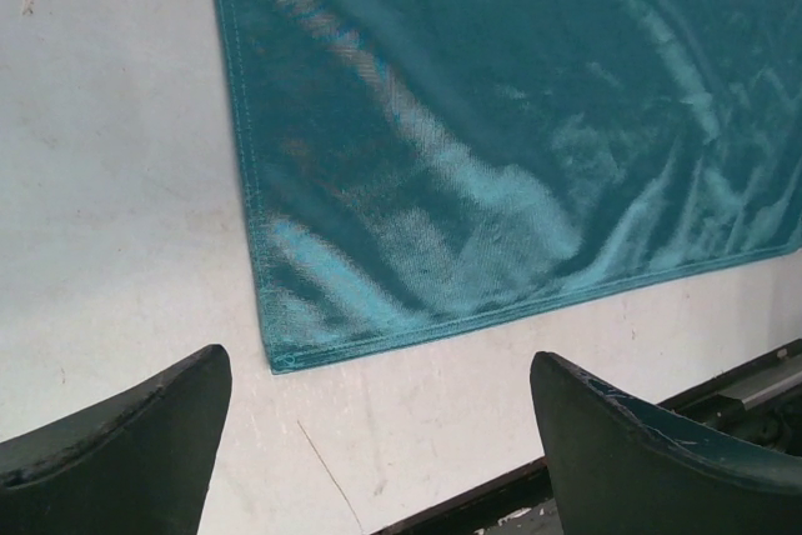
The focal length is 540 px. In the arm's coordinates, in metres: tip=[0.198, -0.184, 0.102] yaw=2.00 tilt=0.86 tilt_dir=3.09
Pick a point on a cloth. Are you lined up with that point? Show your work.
Cloth: at (525, 156)
Spot straight below the gripper: (274, 315)
Offset right in the image ≈ 0.138 m
Offset up in the image ≈ 0.073 m
Image right, in the arm's axes = (cos(yaw), sin(yaw)) = (cos(2.00), sin(2.00)) = (-0.416, 0.909)
Image up, in the arm's axes = (-sin(yaw), cos(yaw)) = (-0.909, -0.416)
Move = offset right × image right + offset up × image up = 0.138 × (-0.416, 0.909) + 0.073 × (-0.909, -0.416) = (-0.124, 0.095) m
Goal = tip + move = (0.198, -0.184) + (-0.124, 0.095) = (0.074, -0.089) m
Length of the move = √((-0.124)² + 0.095²) = 0.156 m
Lined up (within 0.02 m)? 0.156 ≥ 0.02, so no
